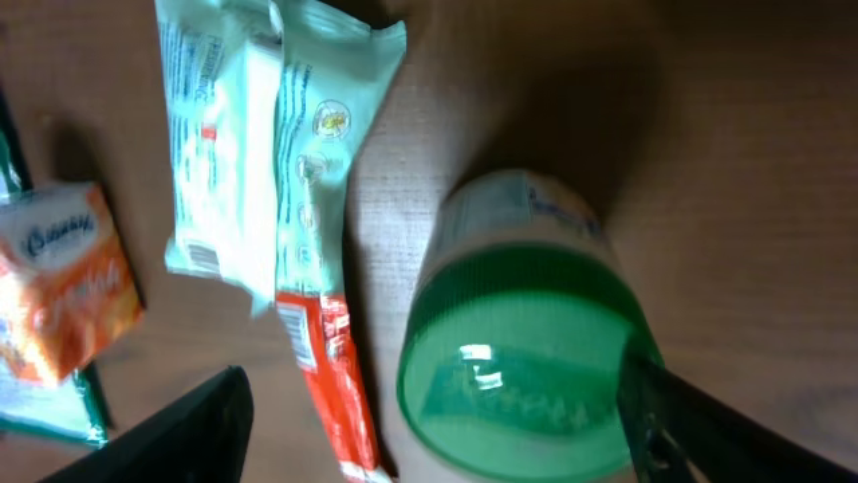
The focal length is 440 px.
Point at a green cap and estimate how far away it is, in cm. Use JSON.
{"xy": [526, 321], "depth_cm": 9.5}
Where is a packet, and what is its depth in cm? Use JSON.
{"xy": [219, 39], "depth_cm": 13.1}
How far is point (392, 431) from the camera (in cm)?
24.2
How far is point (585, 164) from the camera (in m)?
0.161
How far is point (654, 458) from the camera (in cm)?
8.3
